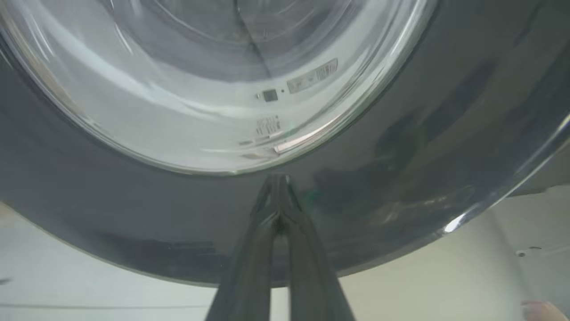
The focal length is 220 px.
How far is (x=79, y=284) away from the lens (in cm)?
50.6

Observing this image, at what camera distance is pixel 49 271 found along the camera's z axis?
0.44 m

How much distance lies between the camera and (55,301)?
44.8 centimetres

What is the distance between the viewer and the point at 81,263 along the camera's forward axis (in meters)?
0.52

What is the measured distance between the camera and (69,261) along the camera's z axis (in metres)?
0.49
